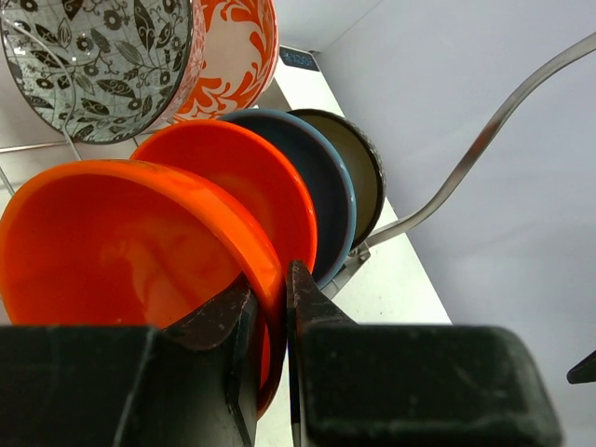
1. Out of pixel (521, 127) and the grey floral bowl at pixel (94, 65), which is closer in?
The grey floral bowl at pixel (94, 65).
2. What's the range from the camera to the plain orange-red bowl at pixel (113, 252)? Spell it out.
Sixteen centimetres.
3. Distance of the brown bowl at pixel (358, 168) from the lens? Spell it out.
Twenty-five centimetres.
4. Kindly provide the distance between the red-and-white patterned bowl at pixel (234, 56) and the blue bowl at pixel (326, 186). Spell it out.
Fifteen centimetres.
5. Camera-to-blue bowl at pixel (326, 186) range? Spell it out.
Twenty centimetres.
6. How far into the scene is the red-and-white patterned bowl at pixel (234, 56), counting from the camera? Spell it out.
Twenty-eight centimetres.
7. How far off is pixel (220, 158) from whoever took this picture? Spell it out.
Eighteen centimetres.
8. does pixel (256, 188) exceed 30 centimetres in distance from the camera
Nope.
